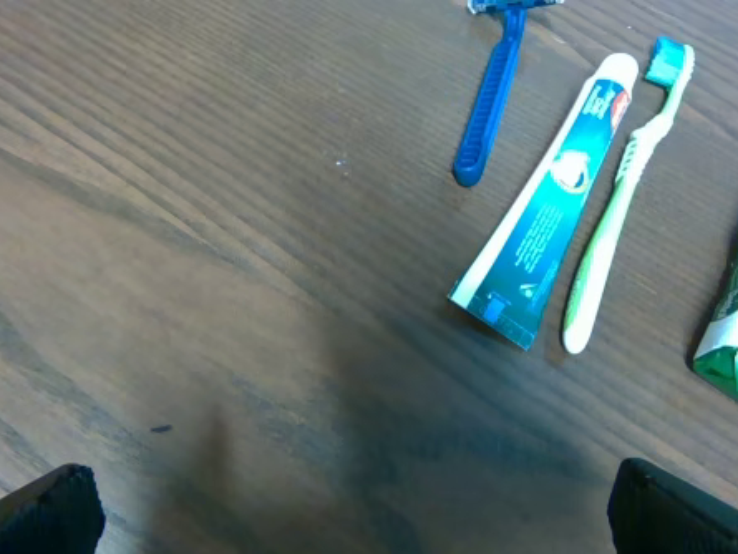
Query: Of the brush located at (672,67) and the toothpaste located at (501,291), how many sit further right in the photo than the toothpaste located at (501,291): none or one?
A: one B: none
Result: A
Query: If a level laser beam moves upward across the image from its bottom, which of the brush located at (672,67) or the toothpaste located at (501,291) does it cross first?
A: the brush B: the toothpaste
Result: B
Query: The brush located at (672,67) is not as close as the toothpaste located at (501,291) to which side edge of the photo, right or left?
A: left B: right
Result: A
